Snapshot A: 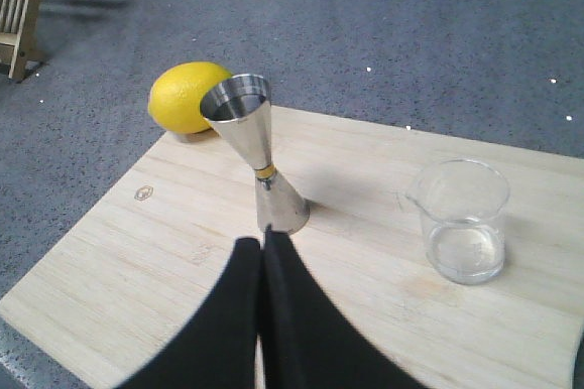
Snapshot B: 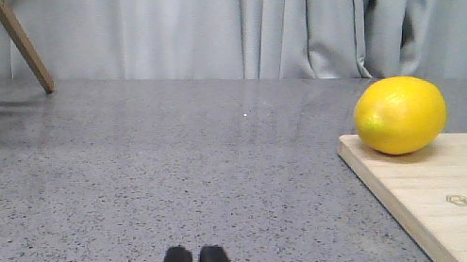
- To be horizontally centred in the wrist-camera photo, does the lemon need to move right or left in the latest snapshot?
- Left
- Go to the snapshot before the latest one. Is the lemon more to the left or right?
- Left
